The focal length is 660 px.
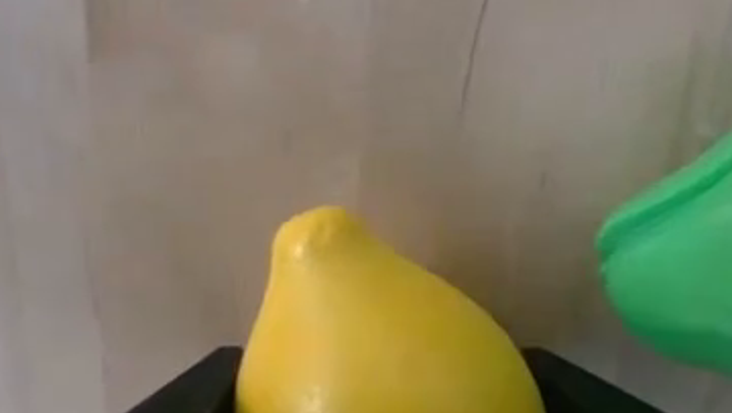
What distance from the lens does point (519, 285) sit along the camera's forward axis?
0.111 meters

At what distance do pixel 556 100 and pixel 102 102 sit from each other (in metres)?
0.072

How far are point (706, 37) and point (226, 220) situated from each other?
7.9 centimetres

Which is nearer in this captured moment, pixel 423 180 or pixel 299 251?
pixel 299 251

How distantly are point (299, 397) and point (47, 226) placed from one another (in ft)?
0.199

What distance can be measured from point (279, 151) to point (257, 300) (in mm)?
26

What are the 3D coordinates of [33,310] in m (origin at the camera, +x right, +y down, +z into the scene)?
(-0.061, 0.019, 0.116)

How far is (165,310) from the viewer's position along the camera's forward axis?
4.52 inches

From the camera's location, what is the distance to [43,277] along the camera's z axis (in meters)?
0.114

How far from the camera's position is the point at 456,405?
0.260 ft

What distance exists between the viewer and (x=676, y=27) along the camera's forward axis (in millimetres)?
101

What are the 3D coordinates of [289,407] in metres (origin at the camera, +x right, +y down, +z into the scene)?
(-0.010, 0.025, 0.080)

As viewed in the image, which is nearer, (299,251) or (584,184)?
(299,251)

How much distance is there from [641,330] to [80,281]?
0.092 meters

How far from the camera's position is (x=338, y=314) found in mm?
83

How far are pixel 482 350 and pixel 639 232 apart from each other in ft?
0.085

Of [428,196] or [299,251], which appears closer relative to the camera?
[299,251]

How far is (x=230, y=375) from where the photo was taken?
0.090 m

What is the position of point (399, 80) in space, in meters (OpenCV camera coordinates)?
(0.005, -0.019, 0.104)

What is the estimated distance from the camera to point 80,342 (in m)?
0.117

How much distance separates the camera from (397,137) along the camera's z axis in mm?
106
